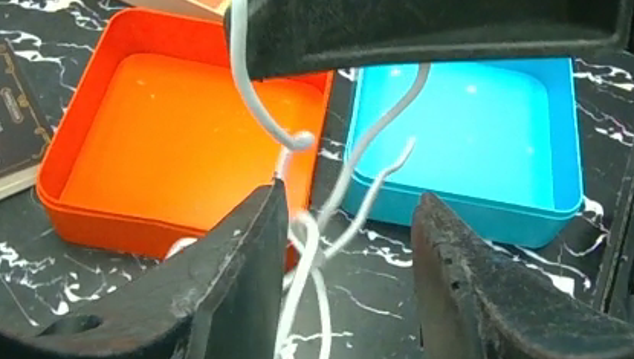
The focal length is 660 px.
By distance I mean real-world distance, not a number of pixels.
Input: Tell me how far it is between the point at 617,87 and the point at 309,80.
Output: 30.6 cm
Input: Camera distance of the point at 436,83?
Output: 60.0 cm
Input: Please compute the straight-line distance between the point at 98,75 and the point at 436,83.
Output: 29.2 cm
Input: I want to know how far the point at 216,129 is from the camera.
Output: 55.1 cm
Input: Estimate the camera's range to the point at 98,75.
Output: 52.9 cm
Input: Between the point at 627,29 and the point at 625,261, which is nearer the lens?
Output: The point at 627,29
